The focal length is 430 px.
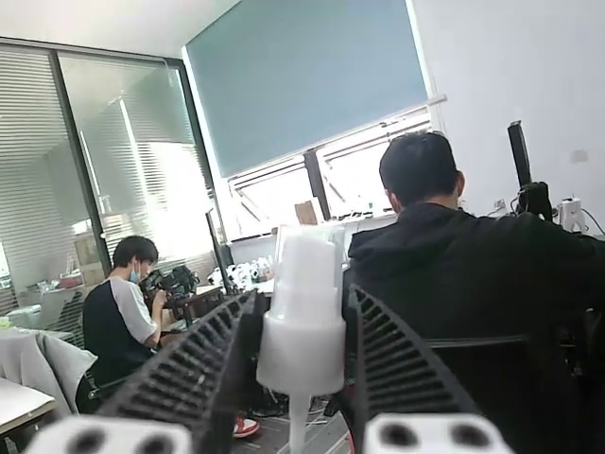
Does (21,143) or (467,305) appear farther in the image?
(21,143)

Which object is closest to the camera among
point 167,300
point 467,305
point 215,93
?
point 467,305

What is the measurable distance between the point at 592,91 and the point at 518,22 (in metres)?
0.453

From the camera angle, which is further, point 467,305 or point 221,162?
point 221,162

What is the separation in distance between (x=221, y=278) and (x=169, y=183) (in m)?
1.232

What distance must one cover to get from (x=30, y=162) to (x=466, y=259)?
9.567 ft

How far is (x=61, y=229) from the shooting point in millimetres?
2834

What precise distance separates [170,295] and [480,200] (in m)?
1.630

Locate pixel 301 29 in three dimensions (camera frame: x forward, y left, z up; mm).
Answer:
(2677, -26, 1196)

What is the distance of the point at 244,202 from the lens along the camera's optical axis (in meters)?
3.343

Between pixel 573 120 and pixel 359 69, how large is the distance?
1120mm

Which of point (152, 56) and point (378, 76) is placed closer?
point (378, 76)

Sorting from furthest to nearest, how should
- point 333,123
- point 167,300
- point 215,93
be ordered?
1. point 215,93
2. point 333,123
3. point 167,300

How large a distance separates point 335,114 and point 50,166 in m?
1.901

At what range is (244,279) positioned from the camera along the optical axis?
2508 mm

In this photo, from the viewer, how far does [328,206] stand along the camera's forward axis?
2853 millimetres

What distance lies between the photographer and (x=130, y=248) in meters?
2.068

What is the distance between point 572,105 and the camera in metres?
1.865

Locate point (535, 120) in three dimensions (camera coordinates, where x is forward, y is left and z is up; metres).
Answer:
(1.955, -1.085, 0.460)

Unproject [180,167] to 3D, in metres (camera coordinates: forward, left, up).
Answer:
(3.384, 0.922, 0.426)

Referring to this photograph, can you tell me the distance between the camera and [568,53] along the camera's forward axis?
184.3cm

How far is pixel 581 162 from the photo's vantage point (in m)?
1.871

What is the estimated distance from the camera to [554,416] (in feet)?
2.207
